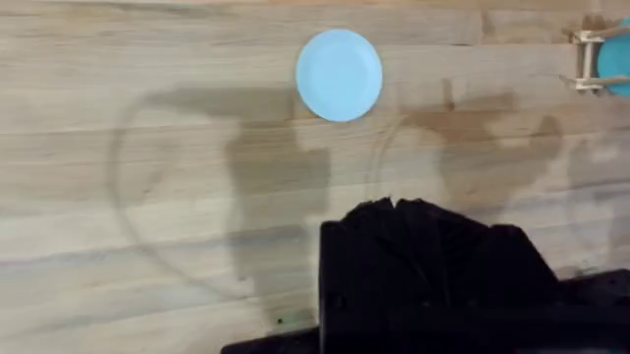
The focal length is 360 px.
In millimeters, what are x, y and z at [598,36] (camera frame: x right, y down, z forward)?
(423, -212, 528)

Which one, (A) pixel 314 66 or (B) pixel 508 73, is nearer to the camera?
(A) pixel 314 66

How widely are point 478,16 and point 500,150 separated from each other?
0.195 m

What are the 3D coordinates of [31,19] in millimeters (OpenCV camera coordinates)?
(-298, -172, 382)

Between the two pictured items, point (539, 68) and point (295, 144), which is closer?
point (295, 144)

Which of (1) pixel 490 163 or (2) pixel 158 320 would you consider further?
(1) pixel 490 163

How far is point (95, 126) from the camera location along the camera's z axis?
0.407 meters

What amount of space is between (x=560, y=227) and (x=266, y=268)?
47.8 centimetres

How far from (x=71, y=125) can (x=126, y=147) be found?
61mm

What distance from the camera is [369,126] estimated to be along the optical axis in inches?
19.01

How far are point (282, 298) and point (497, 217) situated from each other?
13.66 inches

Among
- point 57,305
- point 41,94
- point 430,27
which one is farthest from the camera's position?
point 430,27

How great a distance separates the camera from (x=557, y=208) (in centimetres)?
57.5

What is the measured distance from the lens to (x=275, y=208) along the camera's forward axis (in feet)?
1.532

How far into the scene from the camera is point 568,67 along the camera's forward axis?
1.781 ft

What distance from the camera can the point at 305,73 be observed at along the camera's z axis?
450 millimetres

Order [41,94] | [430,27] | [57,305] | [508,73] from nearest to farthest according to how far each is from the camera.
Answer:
[41,94] < [57,305] < [430,27] < [508,73]

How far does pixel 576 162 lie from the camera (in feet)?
1.875

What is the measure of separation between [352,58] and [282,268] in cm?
29.1

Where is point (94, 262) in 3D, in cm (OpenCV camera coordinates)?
(-25.8, 9.6, 42.3)

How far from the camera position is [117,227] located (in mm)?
425

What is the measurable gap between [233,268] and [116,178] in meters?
0.178

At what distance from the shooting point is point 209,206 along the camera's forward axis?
44.7 centimetres
